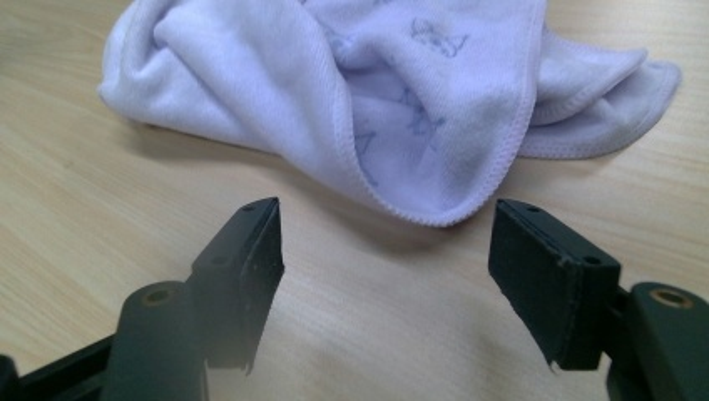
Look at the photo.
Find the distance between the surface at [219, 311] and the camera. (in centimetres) Around 7.1 centimeters.
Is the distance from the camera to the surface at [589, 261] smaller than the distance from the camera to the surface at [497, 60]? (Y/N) Y
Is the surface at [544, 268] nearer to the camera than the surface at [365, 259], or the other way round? That would be the surface at [544, 268].
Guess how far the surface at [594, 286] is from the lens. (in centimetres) It's about 6.4 centimeters away.
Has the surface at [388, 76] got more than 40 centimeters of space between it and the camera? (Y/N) N
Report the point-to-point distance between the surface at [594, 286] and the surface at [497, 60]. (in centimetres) ~10.8 centimeters
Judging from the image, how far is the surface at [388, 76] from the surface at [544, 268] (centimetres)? They're about 11.3 centimeters apart.
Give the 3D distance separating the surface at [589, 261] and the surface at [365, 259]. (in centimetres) About 8.9 centimeters.
